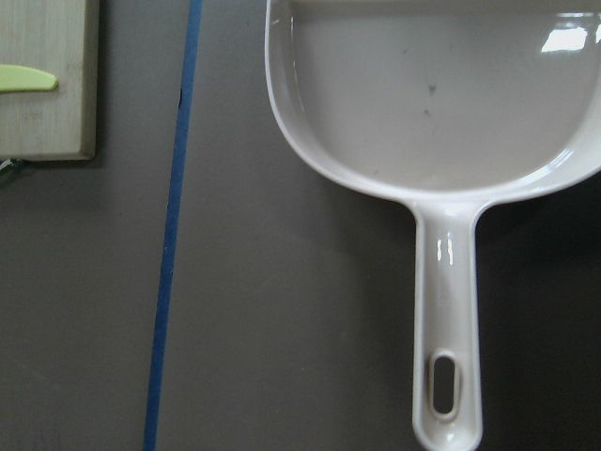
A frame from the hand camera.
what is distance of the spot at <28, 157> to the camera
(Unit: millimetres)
343 mm
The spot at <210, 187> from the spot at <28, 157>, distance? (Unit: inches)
5.9 in
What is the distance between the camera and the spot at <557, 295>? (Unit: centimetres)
28.2 cm
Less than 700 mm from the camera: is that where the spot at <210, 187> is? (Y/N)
Y
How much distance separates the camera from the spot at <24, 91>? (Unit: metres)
0.341 m
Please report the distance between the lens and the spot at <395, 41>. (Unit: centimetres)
30.6 cm
